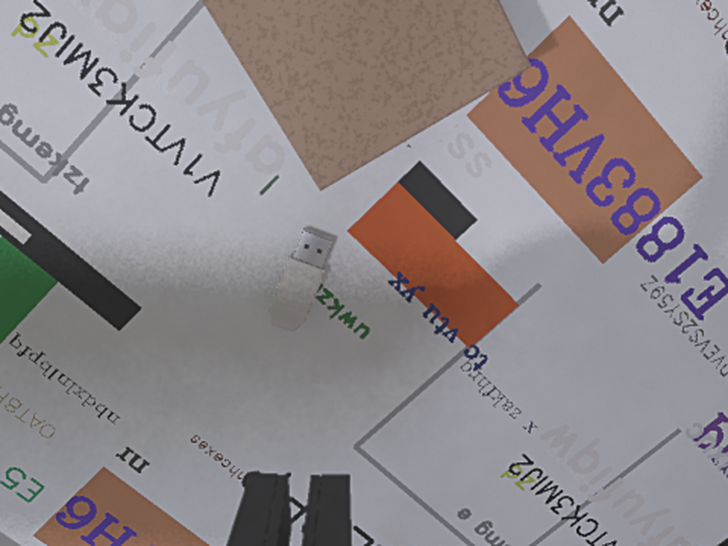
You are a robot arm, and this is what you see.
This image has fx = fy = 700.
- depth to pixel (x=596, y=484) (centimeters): 31.8
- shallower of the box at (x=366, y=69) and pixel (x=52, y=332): box at (x=366, y=69)
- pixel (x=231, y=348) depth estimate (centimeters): 29.1
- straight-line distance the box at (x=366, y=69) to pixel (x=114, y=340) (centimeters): 15.6
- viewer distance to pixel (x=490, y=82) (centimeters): 21.4
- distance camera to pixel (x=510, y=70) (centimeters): 21.3
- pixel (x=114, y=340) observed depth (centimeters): 28.8
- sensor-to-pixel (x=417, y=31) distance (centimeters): 20.9
